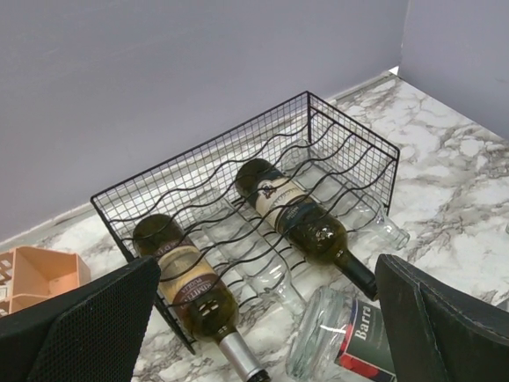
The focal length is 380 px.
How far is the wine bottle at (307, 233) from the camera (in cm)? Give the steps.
Real size ≈ 6.7 cm
Endpoints: (296, 246), (327, 212)
Size in the image = sqrt((327 - 296)^2 + (246 - 212)^2) = 46 px
Distance = focal length * real size / size in the image = 380 * 6.7 / 46 = 55.3 cm
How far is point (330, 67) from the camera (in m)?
0.82
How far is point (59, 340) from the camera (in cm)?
8.2
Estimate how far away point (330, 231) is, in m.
0.53
